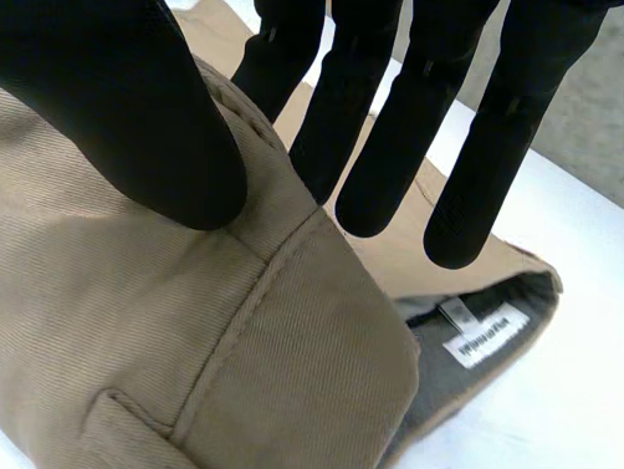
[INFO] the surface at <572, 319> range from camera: 331 millimetres
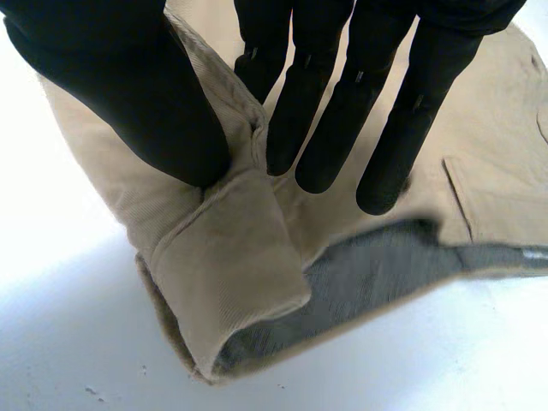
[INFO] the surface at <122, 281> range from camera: 127 millimetres
